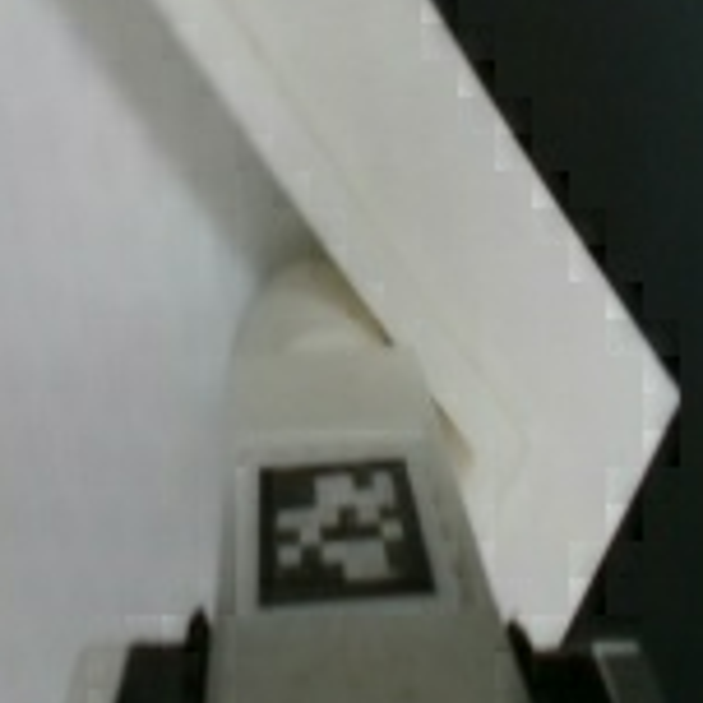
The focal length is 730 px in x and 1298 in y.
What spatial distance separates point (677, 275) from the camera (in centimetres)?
16.1

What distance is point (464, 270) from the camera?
124 millimetres

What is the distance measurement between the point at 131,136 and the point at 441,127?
0.194 ft

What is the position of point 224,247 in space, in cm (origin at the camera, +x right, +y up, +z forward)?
(-2.5, 1.2, 14.3)

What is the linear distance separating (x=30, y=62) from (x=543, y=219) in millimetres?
93

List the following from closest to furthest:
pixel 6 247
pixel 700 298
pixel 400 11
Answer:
pixel 400 11, pixel 6 247, pixel 700 298

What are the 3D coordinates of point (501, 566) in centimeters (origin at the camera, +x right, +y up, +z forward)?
(2.7, -2.2, 13.5)

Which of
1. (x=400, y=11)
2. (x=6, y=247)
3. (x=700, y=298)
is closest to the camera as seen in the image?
(x=400, y=11)

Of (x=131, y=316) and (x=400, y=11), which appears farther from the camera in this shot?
(x=131, y=316)

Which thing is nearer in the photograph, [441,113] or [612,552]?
[441,113]

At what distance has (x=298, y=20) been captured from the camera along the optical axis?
112 mm

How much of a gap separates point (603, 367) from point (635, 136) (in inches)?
1.48

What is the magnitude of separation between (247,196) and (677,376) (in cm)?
9.7

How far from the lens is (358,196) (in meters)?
0.119

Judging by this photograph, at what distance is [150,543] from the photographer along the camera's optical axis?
15.2 cm

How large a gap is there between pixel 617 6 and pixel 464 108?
1.90 inches

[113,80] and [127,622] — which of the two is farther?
[127,622]

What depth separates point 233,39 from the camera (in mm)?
111

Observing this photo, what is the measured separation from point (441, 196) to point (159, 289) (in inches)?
2.27

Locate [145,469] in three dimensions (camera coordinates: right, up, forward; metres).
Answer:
(-0.042, -0.014, 0.149)

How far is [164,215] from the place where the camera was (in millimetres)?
140

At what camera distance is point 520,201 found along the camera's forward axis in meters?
0.123

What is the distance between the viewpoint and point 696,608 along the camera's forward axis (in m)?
0.177
